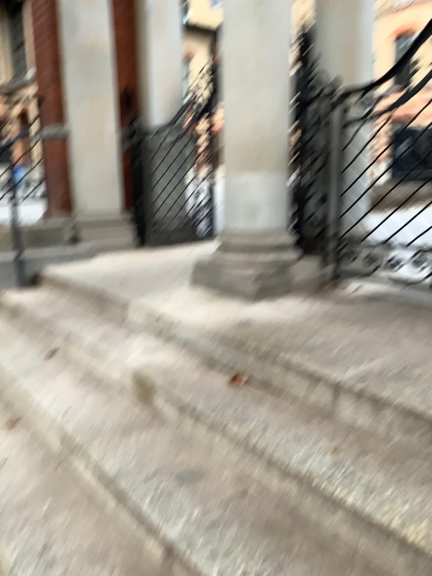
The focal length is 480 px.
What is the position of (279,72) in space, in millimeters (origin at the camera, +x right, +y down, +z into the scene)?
(336, -1102, 2520)

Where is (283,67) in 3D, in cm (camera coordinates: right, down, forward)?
(36, -114, 255)

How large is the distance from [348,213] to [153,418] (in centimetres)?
159

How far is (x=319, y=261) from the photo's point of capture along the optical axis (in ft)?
9.87

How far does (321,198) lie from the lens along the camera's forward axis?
3.06m

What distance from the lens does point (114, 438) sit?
179 centimetres

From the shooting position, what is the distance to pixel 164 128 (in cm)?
469

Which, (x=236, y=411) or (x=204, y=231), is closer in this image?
(x=236, y=411)

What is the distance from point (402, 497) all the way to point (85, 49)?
13.5 feet

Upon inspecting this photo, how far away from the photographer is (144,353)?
2268 mm

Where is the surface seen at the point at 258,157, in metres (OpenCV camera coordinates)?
(0.23, -0.67, 2.58)

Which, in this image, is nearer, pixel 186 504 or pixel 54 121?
pixel 186 504

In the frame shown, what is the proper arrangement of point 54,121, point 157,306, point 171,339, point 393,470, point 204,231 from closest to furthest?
point 393,470
point 171,339
point 157,306
point 54,121
point 204,231

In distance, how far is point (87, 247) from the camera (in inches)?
168

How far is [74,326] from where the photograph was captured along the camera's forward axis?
2770mm

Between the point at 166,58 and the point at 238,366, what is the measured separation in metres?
3.62

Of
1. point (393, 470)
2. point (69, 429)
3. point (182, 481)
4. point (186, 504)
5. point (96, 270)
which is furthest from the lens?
point (96, 270)

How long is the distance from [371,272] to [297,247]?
1.59 feet

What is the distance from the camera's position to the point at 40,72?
13.9 ft

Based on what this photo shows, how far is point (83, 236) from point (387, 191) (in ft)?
9.01

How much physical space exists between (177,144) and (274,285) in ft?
8.51

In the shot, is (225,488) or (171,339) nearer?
(225,488)

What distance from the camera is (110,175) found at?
4.41m
